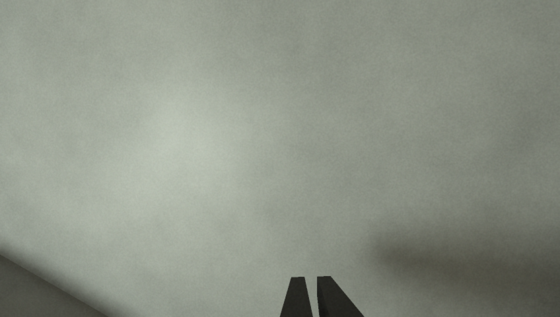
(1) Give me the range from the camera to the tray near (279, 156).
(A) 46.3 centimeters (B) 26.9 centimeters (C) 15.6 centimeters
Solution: C
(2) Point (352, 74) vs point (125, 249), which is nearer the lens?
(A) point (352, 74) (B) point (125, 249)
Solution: A
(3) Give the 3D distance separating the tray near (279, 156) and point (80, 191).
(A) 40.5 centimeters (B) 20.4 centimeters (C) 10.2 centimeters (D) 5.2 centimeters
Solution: C
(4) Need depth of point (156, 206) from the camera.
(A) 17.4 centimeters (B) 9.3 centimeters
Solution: A
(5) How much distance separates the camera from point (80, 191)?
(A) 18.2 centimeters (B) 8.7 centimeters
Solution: A
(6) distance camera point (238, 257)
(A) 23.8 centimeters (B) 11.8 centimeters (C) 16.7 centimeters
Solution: C
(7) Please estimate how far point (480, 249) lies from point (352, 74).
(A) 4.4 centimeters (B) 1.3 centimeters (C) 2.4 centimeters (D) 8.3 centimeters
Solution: D
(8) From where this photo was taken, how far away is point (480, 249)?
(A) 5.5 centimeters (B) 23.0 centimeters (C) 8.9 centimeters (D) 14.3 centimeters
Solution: D
